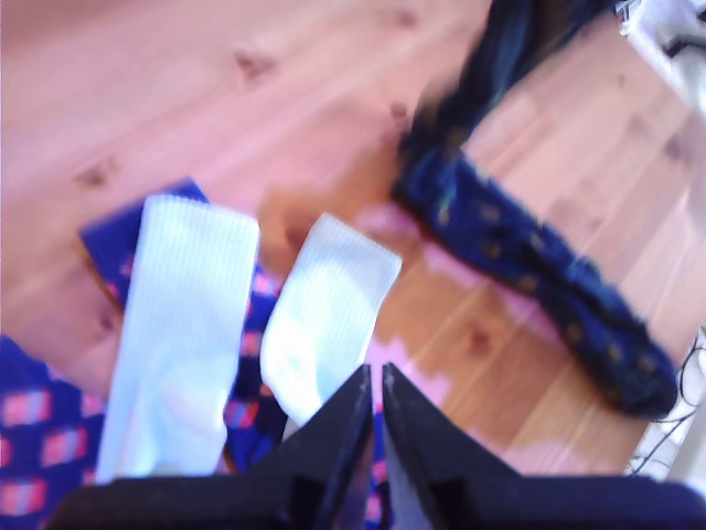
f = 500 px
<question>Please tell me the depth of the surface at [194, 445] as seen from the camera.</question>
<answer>Around 25.7 cm</answer>
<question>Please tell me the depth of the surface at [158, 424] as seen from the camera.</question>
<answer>Around 25.7 cm</answer>
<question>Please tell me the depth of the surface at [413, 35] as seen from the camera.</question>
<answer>Around 45.6 cm</answer>
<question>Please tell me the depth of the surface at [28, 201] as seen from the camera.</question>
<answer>Around 30.0 cm</answer>
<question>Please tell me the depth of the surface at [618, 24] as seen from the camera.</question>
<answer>Around 57.4 cm</answer>
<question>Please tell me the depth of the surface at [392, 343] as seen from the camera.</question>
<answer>Around 34.9 cm</answer>
